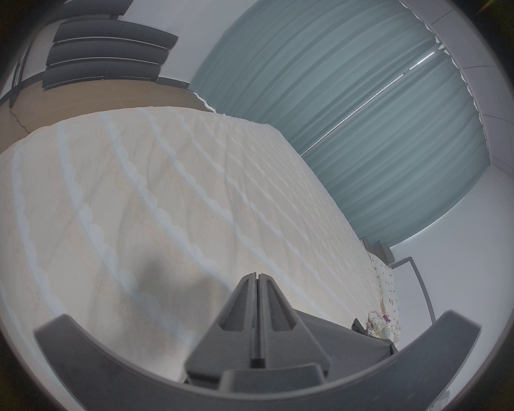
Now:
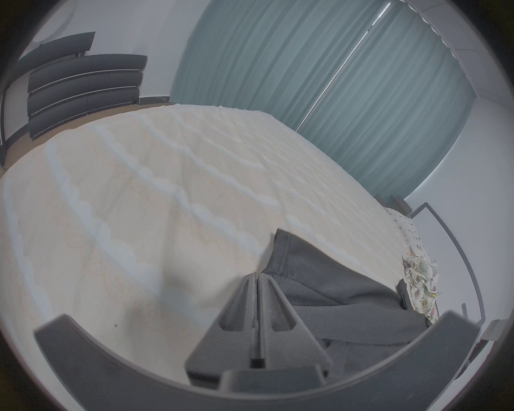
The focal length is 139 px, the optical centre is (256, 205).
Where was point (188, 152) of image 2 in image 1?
[143, 187]
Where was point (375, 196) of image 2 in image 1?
[363, 237]
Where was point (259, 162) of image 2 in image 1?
[231, 206]
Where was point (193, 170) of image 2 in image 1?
[139, 217]
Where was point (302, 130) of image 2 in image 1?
[308, 155]
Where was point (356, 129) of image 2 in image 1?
[362, 168]
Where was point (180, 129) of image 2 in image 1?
[151, 147]
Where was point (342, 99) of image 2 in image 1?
[357, 135]
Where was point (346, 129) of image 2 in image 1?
[352, 165]
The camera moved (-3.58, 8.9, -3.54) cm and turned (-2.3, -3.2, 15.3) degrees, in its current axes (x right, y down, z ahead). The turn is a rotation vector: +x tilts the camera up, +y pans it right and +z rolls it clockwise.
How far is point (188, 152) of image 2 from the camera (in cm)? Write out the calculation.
Match in image 1: (143, 187)
Lens distortion: too large to triangulate
Depth by eye ≈ 19.1 cm
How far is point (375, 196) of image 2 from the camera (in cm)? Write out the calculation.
Match in image 1: (363, 237)
Lens distortion: too large to triangulate
Depth by eye ≈ 147.4 cm
